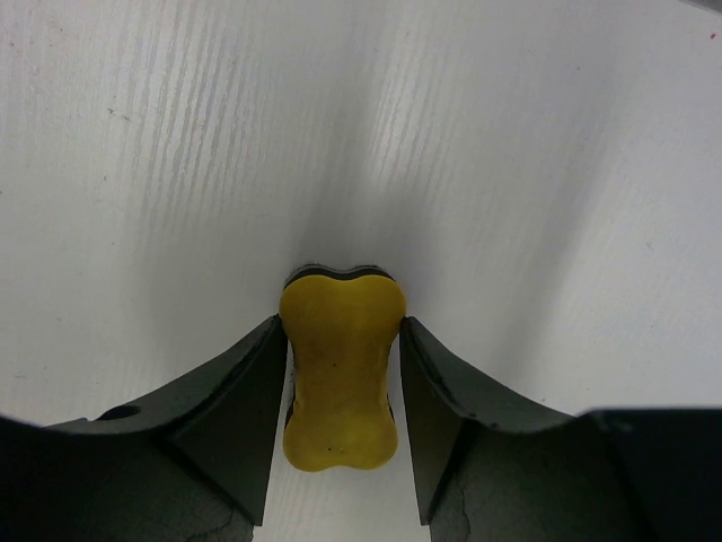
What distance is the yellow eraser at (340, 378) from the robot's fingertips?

The yellow eraser at (340, 378) is 1.7 cm away.

